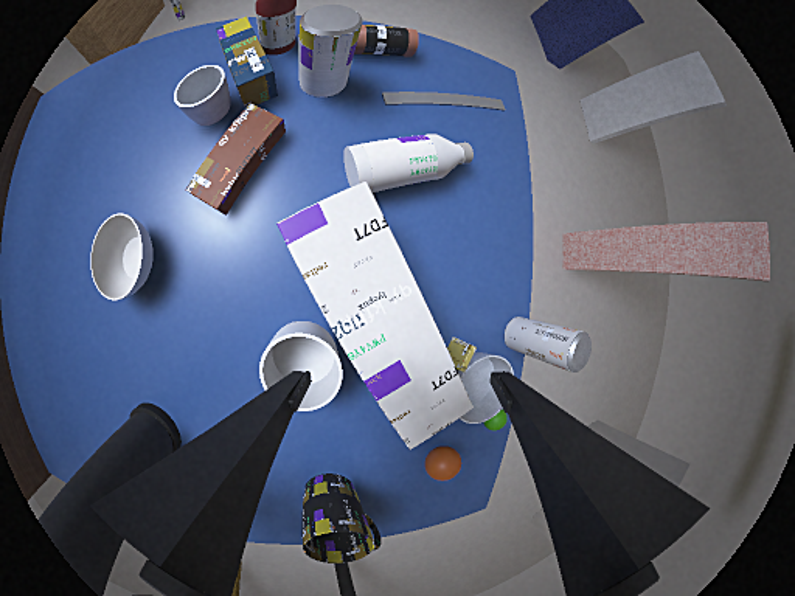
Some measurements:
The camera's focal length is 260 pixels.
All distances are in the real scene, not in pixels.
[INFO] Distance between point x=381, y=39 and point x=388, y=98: 10.0 centimeters
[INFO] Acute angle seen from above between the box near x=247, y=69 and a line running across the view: 62 deg
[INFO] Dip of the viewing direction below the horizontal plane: 72 deg
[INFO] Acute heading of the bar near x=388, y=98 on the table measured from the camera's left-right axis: 15 deg
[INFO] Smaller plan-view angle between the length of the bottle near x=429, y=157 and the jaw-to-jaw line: 18 deg
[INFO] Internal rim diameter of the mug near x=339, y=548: 8.6 centimeters
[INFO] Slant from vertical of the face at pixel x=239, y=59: 90 deg
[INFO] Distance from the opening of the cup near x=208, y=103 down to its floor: 5.4 centimeters
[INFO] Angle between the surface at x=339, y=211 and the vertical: 90 deg
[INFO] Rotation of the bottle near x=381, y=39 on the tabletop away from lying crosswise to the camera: 11 deg
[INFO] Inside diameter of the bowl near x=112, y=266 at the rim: 9.5 centimeters
